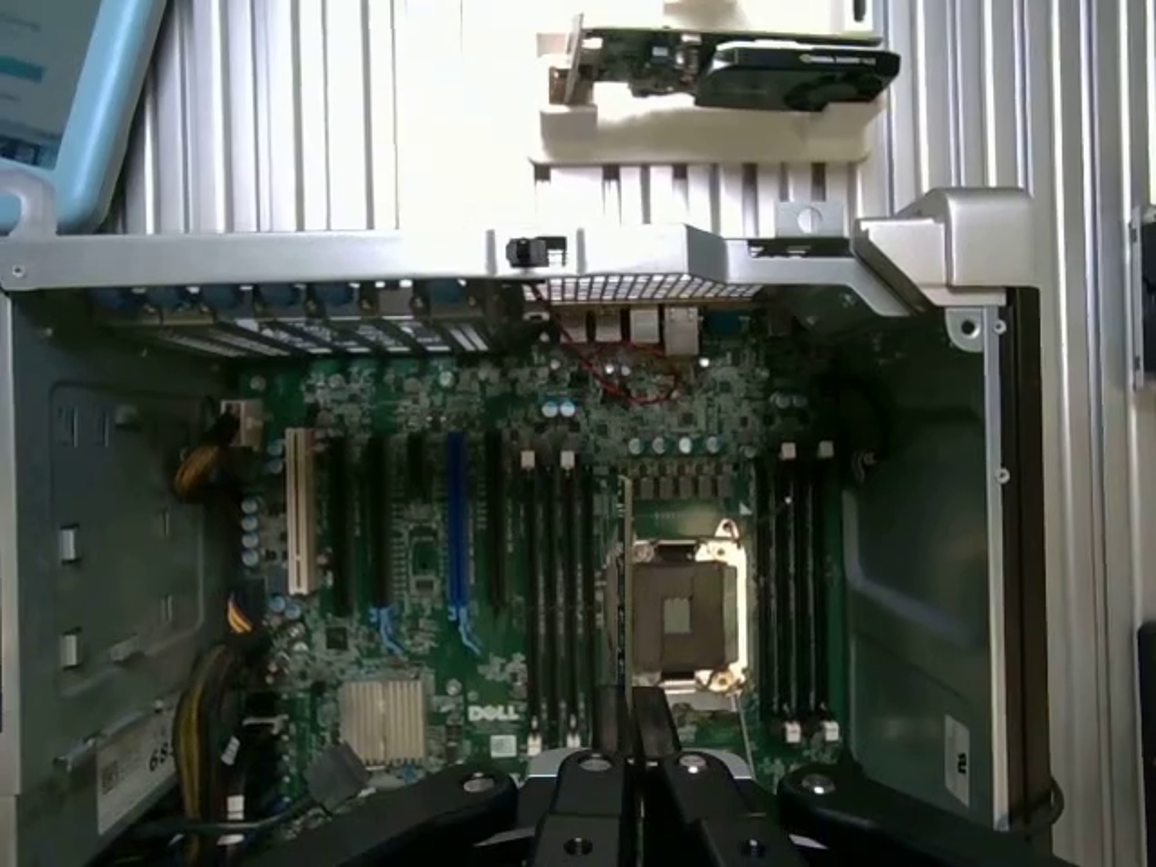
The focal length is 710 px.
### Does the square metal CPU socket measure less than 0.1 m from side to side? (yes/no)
yes

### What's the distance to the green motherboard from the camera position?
0.384 m

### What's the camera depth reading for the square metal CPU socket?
0.384 m

